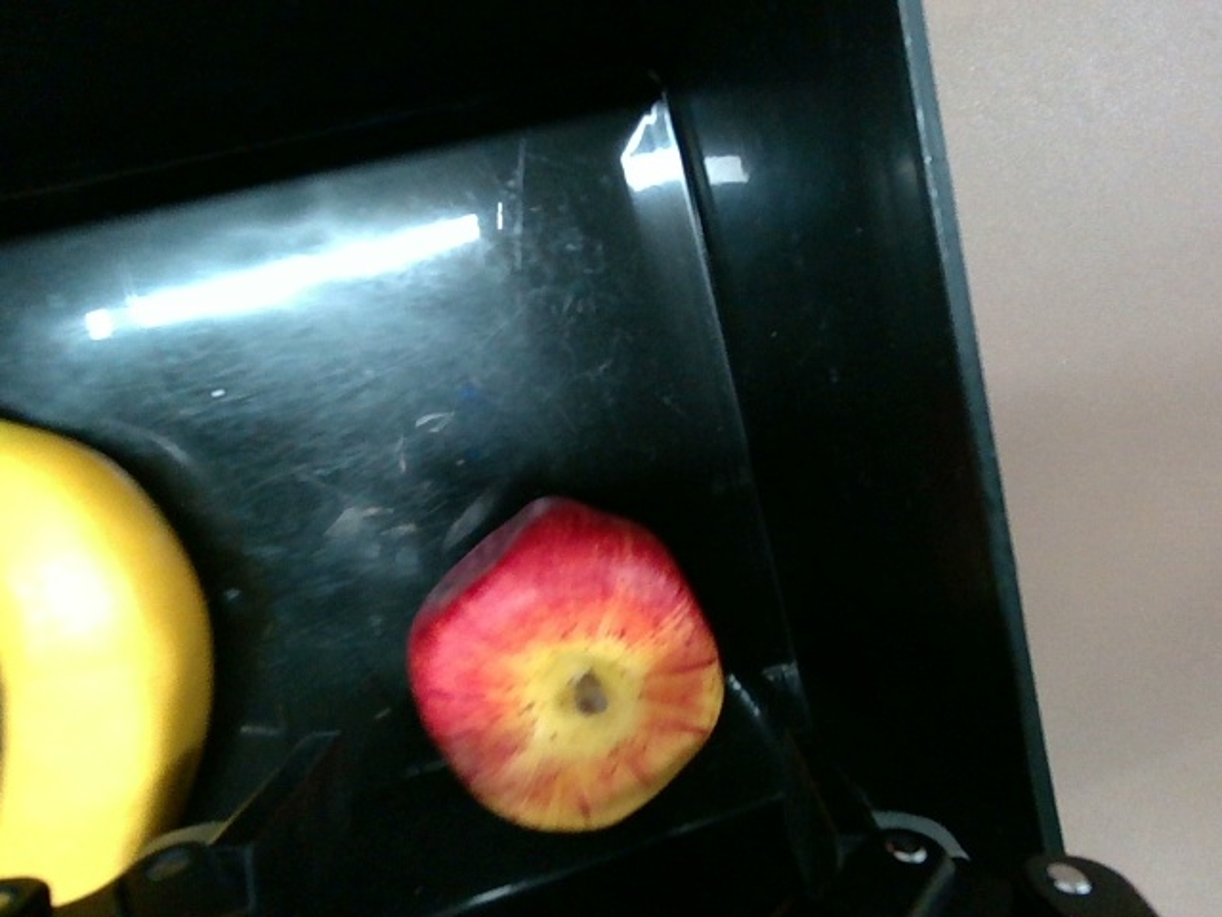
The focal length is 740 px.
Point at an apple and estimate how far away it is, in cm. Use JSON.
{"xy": [566, 671], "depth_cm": 14.9}
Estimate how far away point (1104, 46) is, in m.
0.22
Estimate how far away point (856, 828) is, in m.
0.11
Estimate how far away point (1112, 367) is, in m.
0.23
